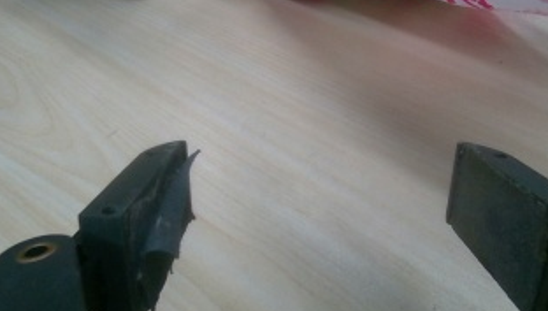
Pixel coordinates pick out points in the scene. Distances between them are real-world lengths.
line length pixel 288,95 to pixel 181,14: 0.087 meters
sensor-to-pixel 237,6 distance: 0.212 meters
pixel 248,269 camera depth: 0.138 meters
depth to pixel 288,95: 0.176 meters
